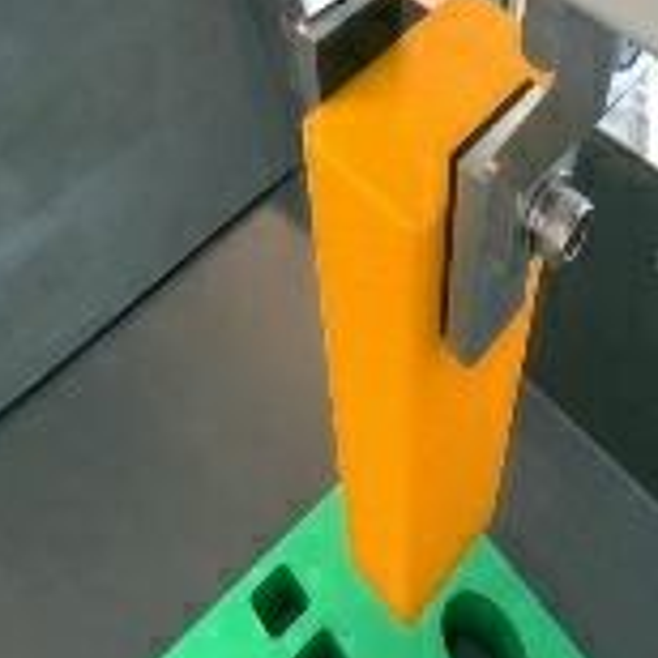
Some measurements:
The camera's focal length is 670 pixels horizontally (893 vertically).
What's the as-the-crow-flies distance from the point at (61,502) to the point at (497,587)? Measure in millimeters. Around 302 millimeters.
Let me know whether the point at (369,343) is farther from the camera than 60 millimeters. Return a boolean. true
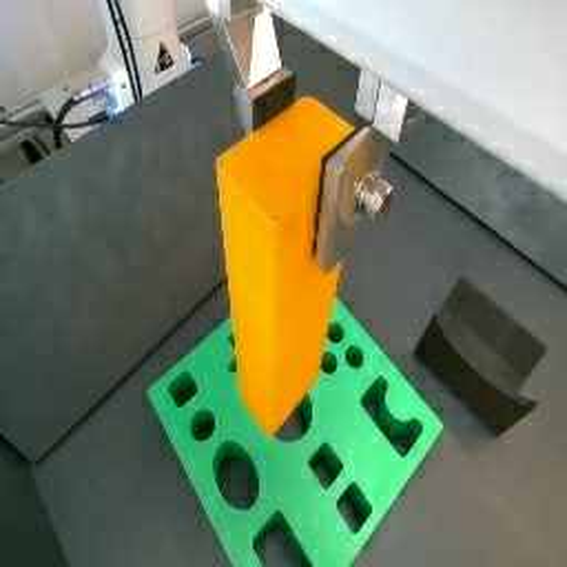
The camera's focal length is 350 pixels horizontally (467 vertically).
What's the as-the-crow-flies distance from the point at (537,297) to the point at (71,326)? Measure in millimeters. Around 624 millimeters.
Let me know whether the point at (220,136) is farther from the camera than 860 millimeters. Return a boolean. false
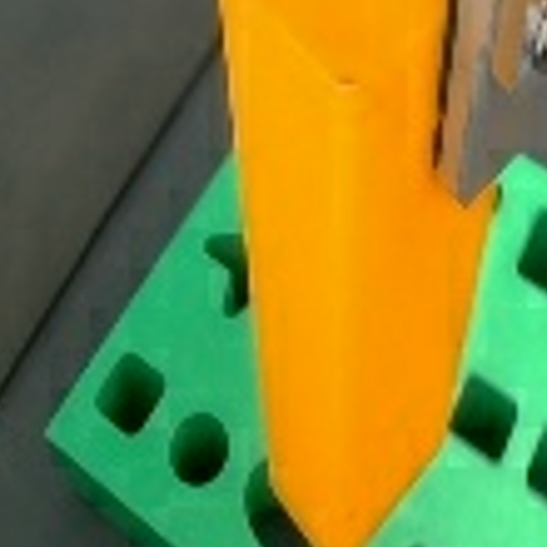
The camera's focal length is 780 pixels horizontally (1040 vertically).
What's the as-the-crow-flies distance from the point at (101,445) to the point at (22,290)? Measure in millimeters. Around 106 millimeters.
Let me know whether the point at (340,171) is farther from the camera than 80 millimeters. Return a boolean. true
